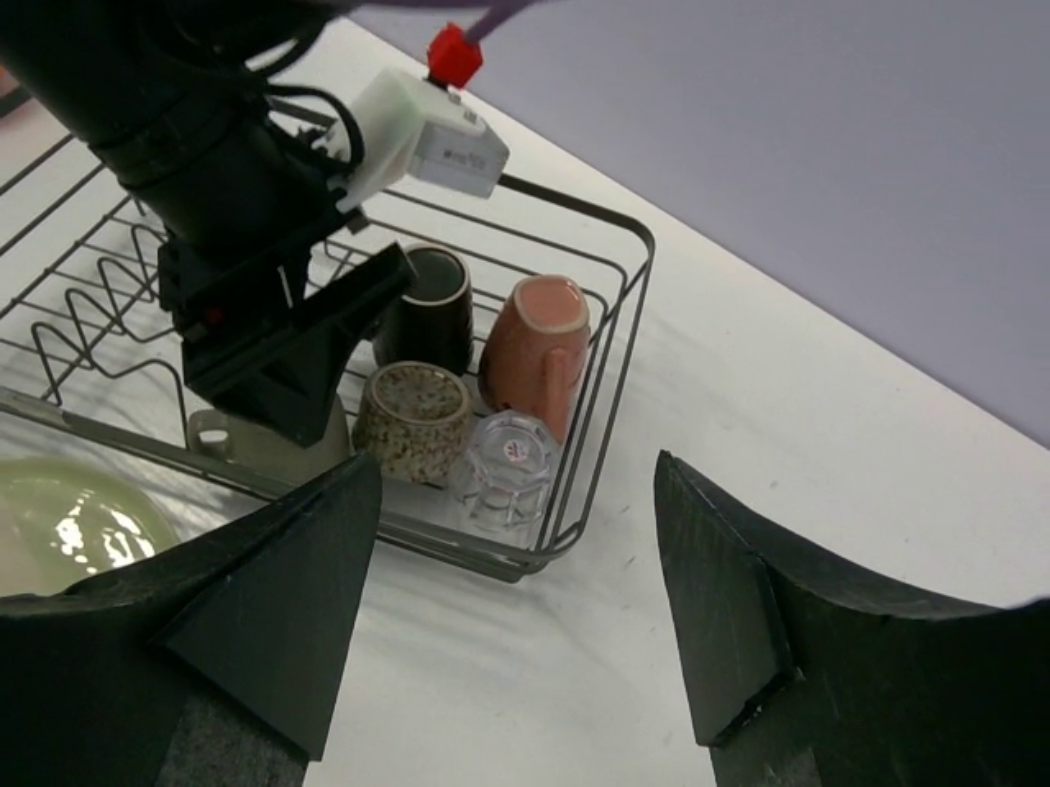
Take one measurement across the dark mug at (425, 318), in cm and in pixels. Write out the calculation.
Real size ≈ 7.1 cm
Endpoints: (421, 360), (433, 246)
Size in pixels = √((433 − 421)² + (360 − 246)²) = 115 px
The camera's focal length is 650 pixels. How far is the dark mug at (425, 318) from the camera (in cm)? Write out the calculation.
Distance from the camera = focal length × real size ÷ size in pixels = 650 × 7.1 ÷ 115 = 40.1 cm
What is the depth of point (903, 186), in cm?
48.2
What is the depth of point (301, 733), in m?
0.102
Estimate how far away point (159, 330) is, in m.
0.443
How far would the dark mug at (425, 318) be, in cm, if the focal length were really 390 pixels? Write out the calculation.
Distance from the camera = focal length × real size ÷ size in pixels = 390 × 7.1 ÷ 115 = 24.1 cm
